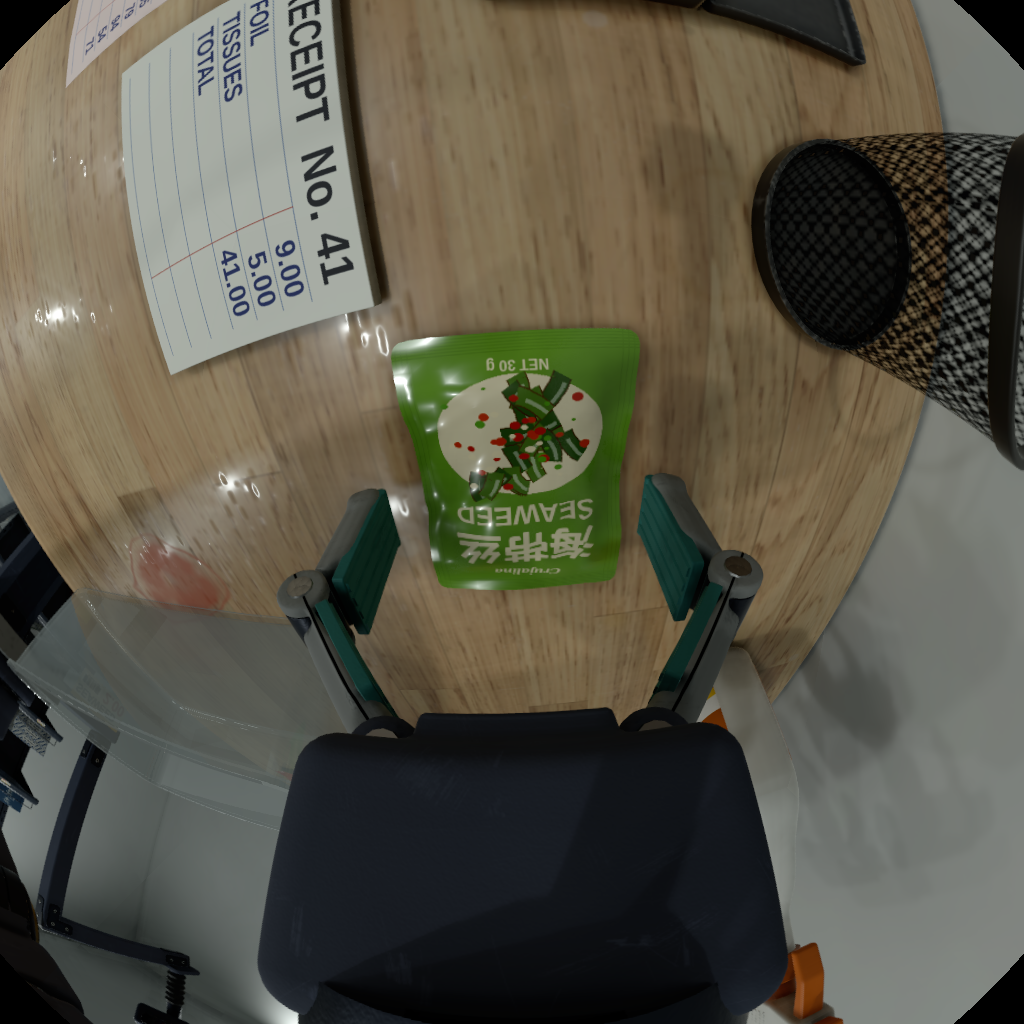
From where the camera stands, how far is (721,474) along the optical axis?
0.155 metres

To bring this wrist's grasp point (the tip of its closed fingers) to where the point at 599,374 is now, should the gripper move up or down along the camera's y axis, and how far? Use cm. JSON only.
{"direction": "up", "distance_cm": 4.6}

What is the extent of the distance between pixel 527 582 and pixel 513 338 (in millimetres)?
105

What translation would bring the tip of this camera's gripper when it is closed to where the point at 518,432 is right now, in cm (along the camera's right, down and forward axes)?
(0.1, -2.7, -0.6)

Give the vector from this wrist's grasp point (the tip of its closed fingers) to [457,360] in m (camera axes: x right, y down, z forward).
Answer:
(-0.019, -0.049, -0.014)

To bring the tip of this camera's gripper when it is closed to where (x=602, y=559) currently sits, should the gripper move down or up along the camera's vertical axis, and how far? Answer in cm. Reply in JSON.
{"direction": "down", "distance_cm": 1.9}

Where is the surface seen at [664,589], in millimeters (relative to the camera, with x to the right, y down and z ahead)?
(46, 23, 116)

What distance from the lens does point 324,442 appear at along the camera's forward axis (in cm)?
14.3

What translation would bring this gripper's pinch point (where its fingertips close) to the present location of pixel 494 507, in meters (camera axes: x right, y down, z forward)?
(-0.008, -0.003, 0.012)

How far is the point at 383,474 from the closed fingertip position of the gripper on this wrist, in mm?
56

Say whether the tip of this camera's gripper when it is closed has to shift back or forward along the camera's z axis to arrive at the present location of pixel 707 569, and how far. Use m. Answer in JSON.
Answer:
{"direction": "back", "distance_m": 0.035}

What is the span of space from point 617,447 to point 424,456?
6.9 cm

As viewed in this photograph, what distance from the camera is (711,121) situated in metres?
0.075

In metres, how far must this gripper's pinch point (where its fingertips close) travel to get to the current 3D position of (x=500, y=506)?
0.013

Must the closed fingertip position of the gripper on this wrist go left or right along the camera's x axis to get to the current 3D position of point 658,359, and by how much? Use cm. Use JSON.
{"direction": "right", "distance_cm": 4.9}

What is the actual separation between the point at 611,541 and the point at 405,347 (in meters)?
0.110

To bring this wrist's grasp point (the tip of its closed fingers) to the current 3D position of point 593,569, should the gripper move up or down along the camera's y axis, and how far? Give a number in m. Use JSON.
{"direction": "down", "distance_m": 0.024}

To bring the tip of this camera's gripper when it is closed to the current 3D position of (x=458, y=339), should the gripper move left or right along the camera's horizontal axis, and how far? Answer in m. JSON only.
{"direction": "left", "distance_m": 0.018}

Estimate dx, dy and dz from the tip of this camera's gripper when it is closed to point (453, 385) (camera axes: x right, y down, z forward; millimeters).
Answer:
(-20, -42, -12)

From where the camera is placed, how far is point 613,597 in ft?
0.645
